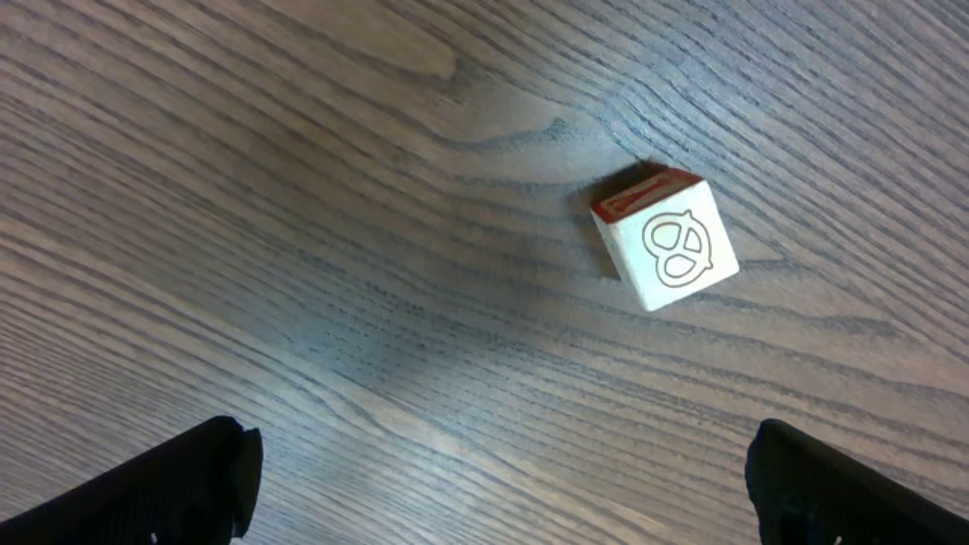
The straight-line distance between the gripper tips and the cube is 8 cm.
